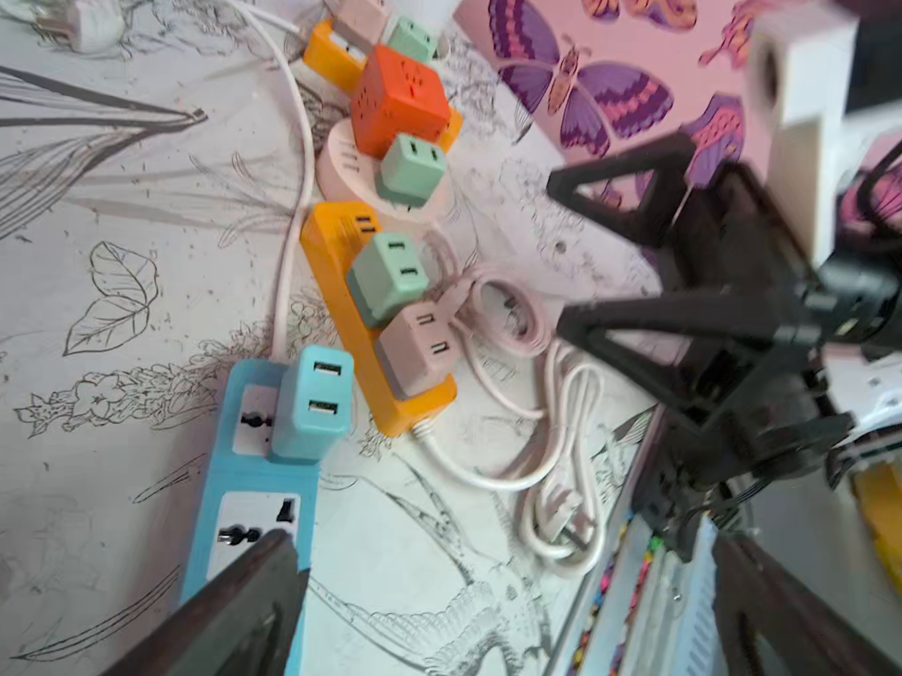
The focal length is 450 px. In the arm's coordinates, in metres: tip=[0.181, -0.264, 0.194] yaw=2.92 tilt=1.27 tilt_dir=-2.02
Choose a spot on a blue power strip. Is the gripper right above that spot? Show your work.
Blue power strip: at (259, 492)
Spot straight below the gripper: (280, 649)
Error right in the image ~ -0.035 m
Error up in the image ~ 0.051 m
Image right, in the arm's axes = (cos(yaw), sin(yaw)) = (cos(2.92), sin(2.92)) = (-0.976, 0.220)
Image up, in the arm's axes = (-sin(yaw), cos(yaw)) = (-0.220, -0.976)
Move = error right * image right + error up * image up = -0.035 * (-0.976, 0.220) + 0.051 * (-0.220, -0.976) = (0.023, -0.057) m
Target = tip + move = (0.181, -0.264) + (0.023, -0.057) = (0.204, -0.321) m
Distance to move = sqrt(0.023**2 + (-0.057)**2) = 0.061 m
Lined up (within 0.02 m)? 0.061 >= 0.02, so no
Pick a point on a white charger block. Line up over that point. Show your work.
White charger block: at (347, 170)
Spot straight below the gripper: (280, 649)
Error right in the image ~ -0.051 m, after correcting for the viewing angle (in raw pixels, the point is right of the landing spot)
Error up in the image ~ 0.278 m
Image right, in the arm's axes = (cos(yaw), sin(yaw)) = (cos(2.92), sin(2.92)) = (-0.976, 0.220)
Image up, in the arm's axes = (-sin(yaw), cos(yaw)) = (-0.220, -0.976)
Move = error right * image right + error up * image up = -0.051 * (-0.976, 0.220) + 0.278 * (-0.220, -0.976) = (-0.011, -0.283) m
Target = tip + move = (0.181, -0.264) + (-0.011, -0.283) = (0.170, -0.547) m
Distance to move = sqrt((-0.011)**2 + (-0.283)**2) = 0.283 m
Lined up to begin with (within 0.02 m)? 0.283 >= 0.02, so no
